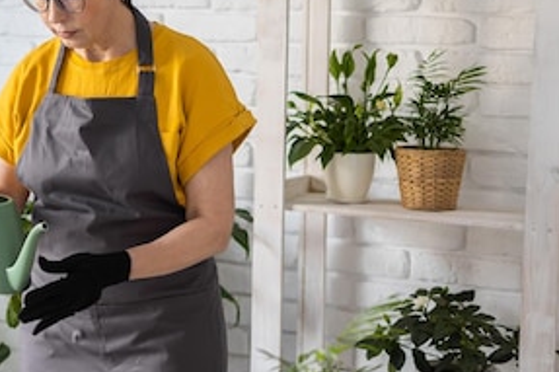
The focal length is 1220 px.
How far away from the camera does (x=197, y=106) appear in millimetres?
2325

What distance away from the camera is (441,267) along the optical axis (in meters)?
2.92

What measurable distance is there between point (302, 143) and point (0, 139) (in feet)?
2.20

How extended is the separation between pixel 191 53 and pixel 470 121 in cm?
80

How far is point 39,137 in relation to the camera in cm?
240

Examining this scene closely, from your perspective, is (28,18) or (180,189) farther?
(28,18)

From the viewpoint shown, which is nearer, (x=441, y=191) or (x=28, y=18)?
(x=441, y=191)

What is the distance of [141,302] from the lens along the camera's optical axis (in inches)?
93.3

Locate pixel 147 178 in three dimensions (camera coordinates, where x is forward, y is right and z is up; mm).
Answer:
(2340, -254, 15)

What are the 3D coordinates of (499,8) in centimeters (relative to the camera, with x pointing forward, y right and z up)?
(281, 50, 40)

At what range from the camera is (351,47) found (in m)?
2.94

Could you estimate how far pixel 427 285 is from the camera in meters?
2.94

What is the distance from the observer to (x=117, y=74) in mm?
2362

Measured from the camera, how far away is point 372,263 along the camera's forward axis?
9.80 feet

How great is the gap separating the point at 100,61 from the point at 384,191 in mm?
879

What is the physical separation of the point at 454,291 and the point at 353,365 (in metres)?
0.31

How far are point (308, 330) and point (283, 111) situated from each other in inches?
23.5

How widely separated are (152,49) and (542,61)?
0.77m

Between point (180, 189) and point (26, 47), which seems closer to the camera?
point (180, 189)

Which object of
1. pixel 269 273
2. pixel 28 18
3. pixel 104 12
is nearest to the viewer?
pixel 104 12

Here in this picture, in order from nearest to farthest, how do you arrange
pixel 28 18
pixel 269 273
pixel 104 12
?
pixel 104 12
pixel 269 273
pixel 28 18

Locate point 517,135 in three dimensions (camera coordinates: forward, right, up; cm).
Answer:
(283, 54, 12)

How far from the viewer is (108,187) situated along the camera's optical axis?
2357 mm
